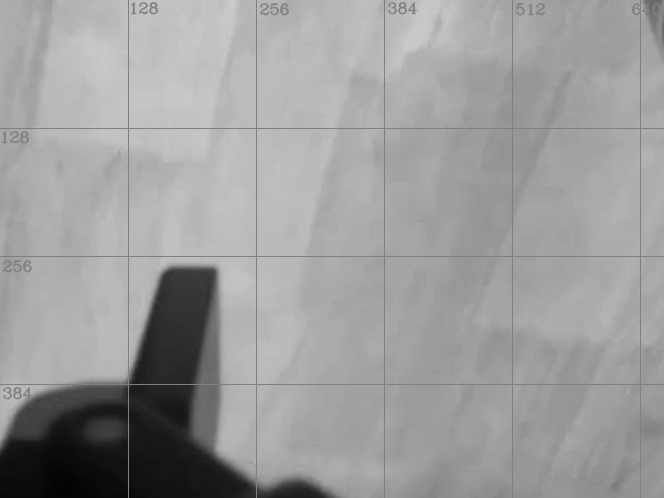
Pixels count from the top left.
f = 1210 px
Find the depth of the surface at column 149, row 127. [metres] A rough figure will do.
about 0.54 m
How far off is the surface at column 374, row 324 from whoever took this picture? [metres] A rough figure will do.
about 0.62 m
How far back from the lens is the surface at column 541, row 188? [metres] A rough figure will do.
about 0.58 m
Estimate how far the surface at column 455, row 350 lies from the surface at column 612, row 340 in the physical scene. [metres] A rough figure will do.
about 0.08 m
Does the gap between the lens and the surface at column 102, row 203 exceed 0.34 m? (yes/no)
yes
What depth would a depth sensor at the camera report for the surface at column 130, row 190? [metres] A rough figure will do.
about 0.56 m
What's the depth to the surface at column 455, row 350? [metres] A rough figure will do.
about 0.64 m
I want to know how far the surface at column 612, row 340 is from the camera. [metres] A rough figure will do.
about 0.64 m
